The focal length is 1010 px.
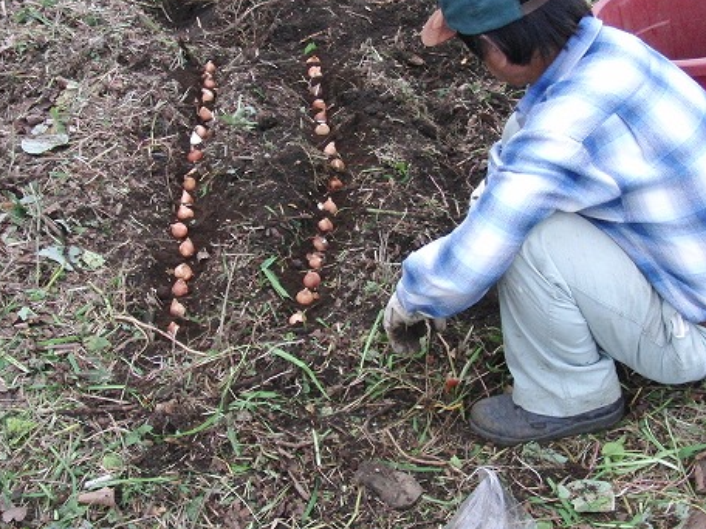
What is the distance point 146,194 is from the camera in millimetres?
3097

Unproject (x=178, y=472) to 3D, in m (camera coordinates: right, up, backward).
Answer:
(-0.40, -0.48, -2.34)

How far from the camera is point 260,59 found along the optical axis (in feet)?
11.5

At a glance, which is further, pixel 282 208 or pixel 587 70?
pixel 282 208

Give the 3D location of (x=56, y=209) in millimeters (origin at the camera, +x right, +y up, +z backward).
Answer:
(-877, 162, -2998)

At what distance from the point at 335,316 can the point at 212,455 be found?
1.67 feet

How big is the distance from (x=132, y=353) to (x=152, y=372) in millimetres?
104

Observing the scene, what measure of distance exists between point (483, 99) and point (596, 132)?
4.52ft

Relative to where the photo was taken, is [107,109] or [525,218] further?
[107,109]

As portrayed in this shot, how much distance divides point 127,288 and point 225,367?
431 millimetres

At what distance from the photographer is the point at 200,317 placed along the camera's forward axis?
274 centimetres

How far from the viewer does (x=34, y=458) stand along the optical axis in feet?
7.87

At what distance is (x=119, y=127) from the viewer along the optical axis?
326 centimetres

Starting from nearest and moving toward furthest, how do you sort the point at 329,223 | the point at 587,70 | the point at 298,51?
the point at 587,70
the point at 329,223
the point at 298,51

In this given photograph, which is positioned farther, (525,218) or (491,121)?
(491,121)

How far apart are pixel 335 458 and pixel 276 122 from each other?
50.1 inches

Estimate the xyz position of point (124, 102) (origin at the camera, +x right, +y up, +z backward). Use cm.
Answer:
(-75, 53, -335)

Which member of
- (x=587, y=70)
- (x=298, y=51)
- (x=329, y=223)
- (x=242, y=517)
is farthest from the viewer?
(x=298, y=51)

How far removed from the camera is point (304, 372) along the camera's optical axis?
2515 millimetres

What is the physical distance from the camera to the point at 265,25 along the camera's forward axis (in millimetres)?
3674

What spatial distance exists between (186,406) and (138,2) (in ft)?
6.48

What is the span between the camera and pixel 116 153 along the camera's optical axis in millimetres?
3178

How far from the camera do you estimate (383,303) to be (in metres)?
2.63
